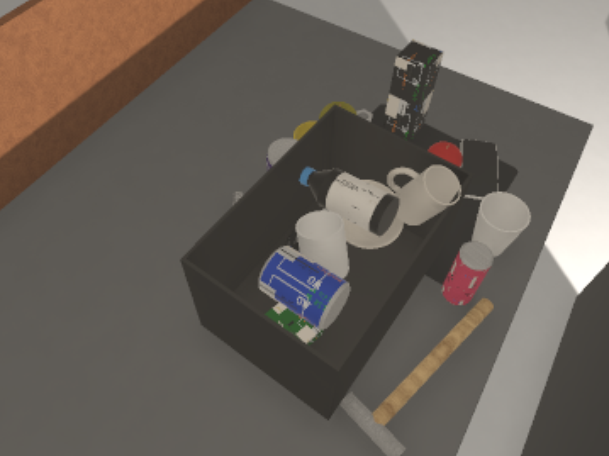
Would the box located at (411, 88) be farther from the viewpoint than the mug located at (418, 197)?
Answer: Yep.
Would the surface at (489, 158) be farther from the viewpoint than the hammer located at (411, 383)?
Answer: Yep.
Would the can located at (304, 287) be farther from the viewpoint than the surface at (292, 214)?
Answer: Nope.
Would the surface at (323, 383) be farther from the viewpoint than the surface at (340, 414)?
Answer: Nope.
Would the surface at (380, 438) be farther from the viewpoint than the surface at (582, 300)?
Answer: Nope.
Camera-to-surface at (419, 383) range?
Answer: The camera is 86.3cm from the surface at (419, 383).
